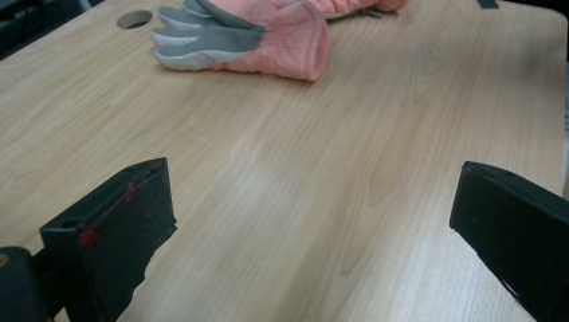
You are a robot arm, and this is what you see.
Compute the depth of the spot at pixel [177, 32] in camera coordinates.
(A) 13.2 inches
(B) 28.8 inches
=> A
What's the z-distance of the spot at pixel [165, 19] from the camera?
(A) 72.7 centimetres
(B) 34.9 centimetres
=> B
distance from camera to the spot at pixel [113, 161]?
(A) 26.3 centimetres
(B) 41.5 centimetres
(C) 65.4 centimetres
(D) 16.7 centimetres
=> A
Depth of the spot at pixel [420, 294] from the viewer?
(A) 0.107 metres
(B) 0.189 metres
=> B
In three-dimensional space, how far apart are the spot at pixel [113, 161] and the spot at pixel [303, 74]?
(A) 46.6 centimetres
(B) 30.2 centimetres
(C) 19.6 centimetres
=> C
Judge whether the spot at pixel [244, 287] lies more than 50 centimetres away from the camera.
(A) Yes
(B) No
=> B
